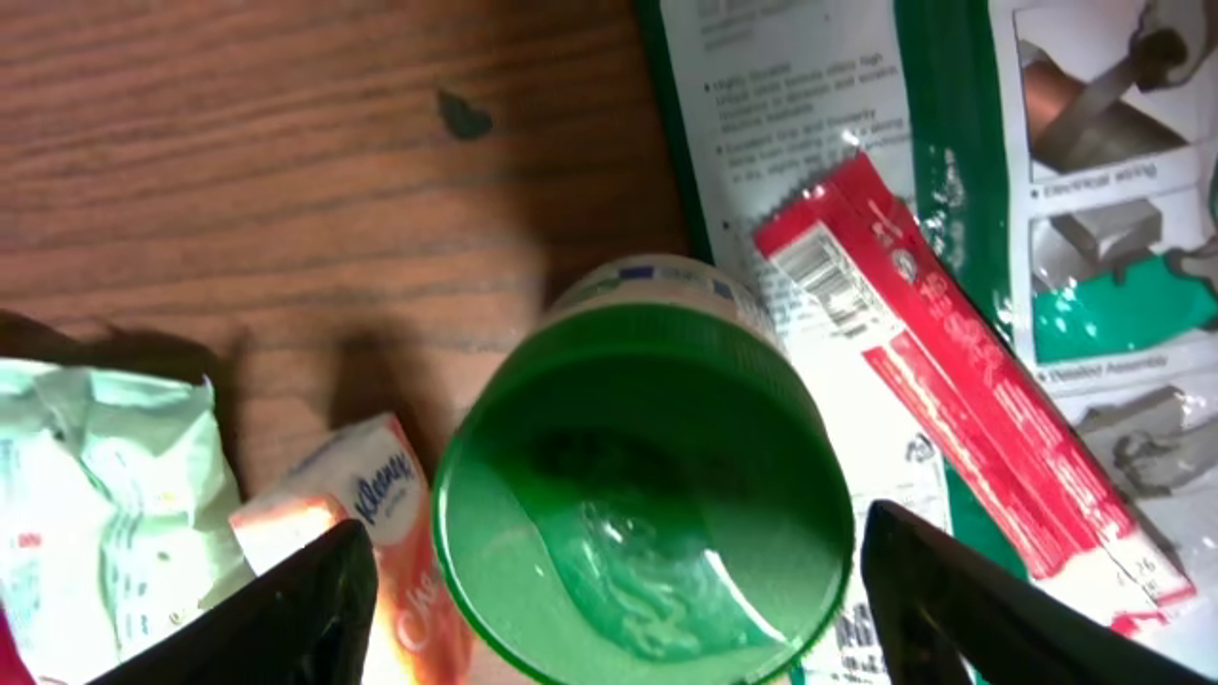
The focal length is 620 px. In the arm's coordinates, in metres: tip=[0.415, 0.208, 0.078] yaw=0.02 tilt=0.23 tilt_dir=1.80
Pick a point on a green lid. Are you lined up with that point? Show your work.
Green lid: at (638, 505)
Spot straight below the gripper: (601, 565)
Gap right in the picture ≈ 0.006 m
Gap up in the picture ≈ 0.012 m
Picture right, in the arm's axes = (cos(yaw), sin(yaw)) = (cos(0.02), sin(0.02)) = (1.000, 0.020)
Picture up, in the arm's axes = (-sin(yaw), cos(yaw)) = (-0.020, 1.000)
Move = gap right × picture right + gap up × picture up = 0.006 × (1.000, 0.020) + 0.012 × (-0.020, 1.000) = (0.006, 0.012) m
Goal = tip + move = (0.415, 0.208) + (0.006, 0.012) = (0.421, 0.220) m
Length of the move = √(0.006² + 0.012²) = 0.013 m
Lined up (within 0.02 m)? 0.013 < 0.02, so yes
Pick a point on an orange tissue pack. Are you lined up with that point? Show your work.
Orange tissue pack: at (412, 567)
Spot straight below the gripper: (601, 565)
Gap right in the picture ≈ -0.051 m
Gap up in the picture ≈ -0.035 m
Picture right, in the arm's axes = (cos(yaw), sin(yaw)) = (cos(0.02), sin(0.02)) = (1.000, 0.020)
Picture up, in the arm's axes = (-sin(yaw), cos(yaw)) = (-0.020, 1.000)
Move = gap right × picture right + gap up × picture up = -0.051 × (1.000, 0.020) + (-0.035) × (-0.020, 1.000) = (-0.050, -0.036) m
Goal = tip + move = (0.415, 0.208) + (-0.050, -0.036) = (0.365, 0.172) m
Length of the move = √((-0.050)² + (-0.036)²) = 0.062 m
Lined up (within 0.02 m)? 0.062 ≥ 0.02, so no
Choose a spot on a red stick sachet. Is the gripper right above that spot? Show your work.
Red stick sachet: at (952, 362)
Spot straight below the gripper: (601, 565)
Gap right in the picture ≈ 0.082 m
Gap up in the picture ≈ 0.018 m
Picture right, in the arm's axes = (cos(yaw), sin(yaw)) = (cos(0.02), sin(0.02)) = (1.000, 0.020)
Picture up, in the arm's axes = (-sin(yaw), cos(yaw)) = (-0.020, 1.000)
Move = gap right × picture right + gap up × picture up = 0.082 × (1.000, 0.020) + 0.018 × (-0.020, 1.000) = (0.082, 0.020) m
Goal = tip + move = (0.415, 0.208) + (0.082, 0.020) = (0.497, 0.228) m
Length of the move = √(0.082² + 0.020²) = 0.084 m
Lined up (within 0.02 m)? 0.084 ≥ 0.02, so no
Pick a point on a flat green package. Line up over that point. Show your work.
Flat green package: at (914, 191)
Spot straight below the gripper: (601, 565)
Gap right in the picture ≈ 0.071 m
Gap up in the picture ≈ 0.059 m
Picture right, in the arm's axes = (cos(yaw), sin(yaw)) = (cos(0.02), sin(0.02)) = (1.000, 0.020)
Picture up, in the arm's axes = (-sin(yaw), cos(yaw)) = (-0.020, 1.000)
Move = gap right × picture right + gap up × picture up = 0.071 × (1.000, 0.020) + 0.059 × (-0.020, 1.000) = (0.070, 0.060) m
Goal = tip + move = (0.415, 0.208) + (0.070, 0.060) = (0.485, 0.268) m
Length of the move = √(0.070² + 0.060²) = 0.092 m
Lined up already (within 0.02 m)? 0.092 ≥ 0.02, so no
